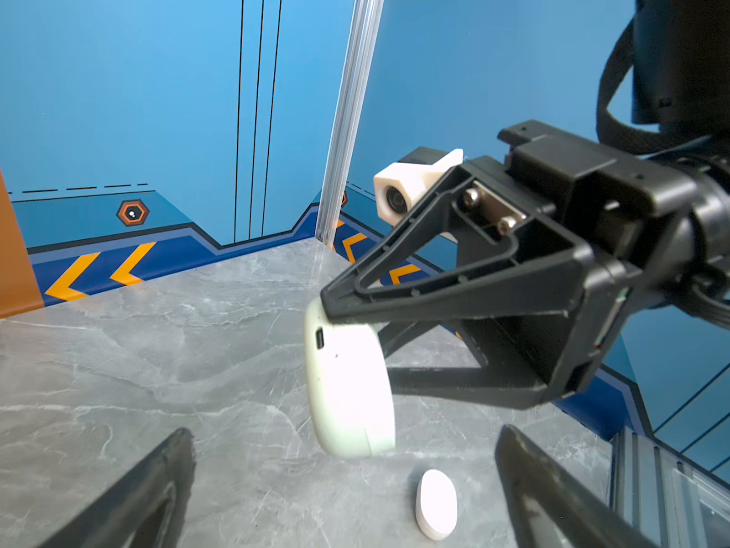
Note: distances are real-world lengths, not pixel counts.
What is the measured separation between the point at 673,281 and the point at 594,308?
47 millimetres

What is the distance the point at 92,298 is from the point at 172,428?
274 millimetres

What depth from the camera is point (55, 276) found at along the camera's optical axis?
17.34 inches

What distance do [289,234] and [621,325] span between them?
0.747 metres

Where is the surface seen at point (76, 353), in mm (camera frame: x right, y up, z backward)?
(-381, -98, -381)

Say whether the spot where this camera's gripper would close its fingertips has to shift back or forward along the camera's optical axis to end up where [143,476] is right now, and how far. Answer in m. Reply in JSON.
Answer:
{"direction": "back", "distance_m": 0.026}

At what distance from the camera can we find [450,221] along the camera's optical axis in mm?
129

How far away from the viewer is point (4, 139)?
34.0 centimetres

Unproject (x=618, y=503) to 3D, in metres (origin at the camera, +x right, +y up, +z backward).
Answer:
(0.332, -0.282, -0.433)

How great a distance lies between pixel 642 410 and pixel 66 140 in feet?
3.095

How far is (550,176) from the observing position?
0.102 metres

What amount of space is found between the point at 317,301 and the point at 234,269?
1.817 ft

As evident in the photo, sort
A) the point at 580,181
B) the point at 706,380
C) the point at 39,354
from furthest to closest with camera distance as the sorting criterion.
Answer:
1. the point at 706,380
2. the point at 39,354
3. the point at 580,181

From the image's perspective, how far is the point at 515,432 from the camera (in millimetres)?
93

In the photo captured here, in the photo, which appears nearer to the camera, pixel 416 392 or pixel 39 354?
pixel 416 392

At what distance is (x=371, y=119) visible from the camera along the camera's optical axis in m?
0.708

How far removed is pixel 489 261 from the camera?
9.6cm

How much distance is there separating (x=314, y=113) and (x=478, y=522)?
0.721 m

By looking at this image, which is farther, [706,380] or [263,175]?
[263,175]

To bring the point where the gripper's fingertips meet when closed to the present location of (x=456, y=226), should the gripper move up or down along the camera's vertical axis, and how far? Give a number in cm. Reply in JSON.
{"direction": "up", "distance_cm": 6.7}

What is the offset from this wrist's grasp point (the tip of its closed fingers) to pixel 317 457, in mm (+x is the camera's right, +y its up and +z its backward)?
(-51, -154, -271)

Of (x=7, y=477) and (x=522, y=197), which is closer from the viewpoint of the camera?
(x=522, y=197)

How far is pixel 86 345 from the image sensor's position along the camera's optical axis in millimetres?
394

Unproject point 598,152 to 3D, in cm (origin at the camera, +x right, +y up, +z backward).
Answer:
(7.4, 3.6, -10.2)

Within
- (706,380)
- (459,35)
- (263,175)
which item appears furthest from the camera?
(263,175)

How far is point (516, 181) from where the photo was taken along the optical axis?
11.6cm

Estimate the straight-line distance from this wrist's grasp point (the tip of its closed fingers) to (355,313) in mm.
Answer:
38
